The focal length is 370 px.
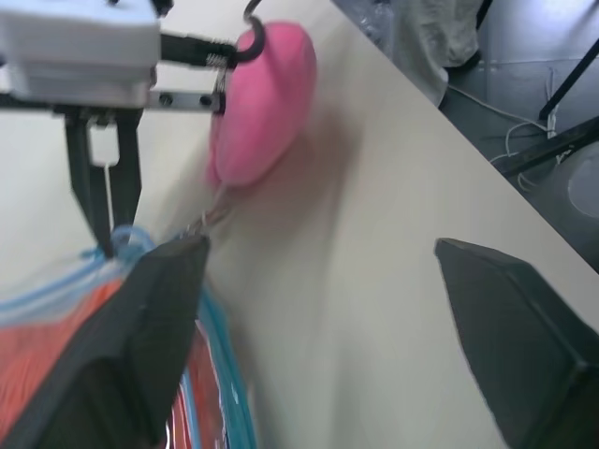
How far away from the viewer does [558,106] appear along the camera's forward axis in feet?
3.355

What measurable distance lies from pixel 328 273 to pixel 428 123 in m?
0.135

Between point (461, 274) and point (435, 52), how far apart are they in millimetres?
1095

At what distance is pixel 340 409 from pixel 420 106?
8.53 inches

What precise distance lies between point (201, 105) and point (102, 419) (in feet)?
0.563

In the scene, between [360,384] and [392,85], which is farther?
[392,85]

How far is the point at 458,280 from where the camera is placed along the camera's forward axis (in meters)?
0.089

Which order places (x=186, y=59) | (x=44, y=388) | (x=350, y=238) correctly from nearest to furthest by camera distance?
1. (x=44, y=388)
2. (x=186, y=59)
3. (x=350, y=238)

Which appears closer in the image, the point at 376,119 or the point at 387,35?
the point at 376,119

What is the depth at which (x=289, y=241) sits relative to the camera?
0.789ft

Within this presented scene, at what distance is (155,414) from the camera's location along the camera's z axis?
2.67 inches

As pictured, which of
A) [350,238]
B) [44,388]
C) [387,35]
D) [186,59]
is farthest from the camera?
[387,35]

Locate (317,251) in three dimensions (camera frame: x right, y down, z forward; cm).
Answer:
(1.1, 1.6, 23.1)

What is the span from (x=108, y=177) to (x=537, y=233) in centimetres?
23.0

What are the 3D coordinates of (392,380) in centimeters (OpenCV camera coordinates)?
(4.5, 7.5, 17.8)

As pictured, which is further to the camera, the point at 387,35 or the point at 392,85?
the point at 387,35

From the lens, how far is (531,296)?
0.213 ft

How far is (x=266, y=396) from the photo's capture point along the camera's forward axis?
7.38 inches

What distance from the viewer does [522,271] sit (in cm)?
7.1

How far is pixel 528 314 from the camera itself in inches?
2.50

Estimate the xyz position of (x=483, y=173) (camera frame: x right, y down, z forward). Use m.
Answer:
(0.116, -0.033, 0.231)

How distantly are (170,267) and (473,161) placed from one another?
0.725 feet

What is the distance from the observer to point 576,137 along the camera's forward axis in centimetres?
91.4
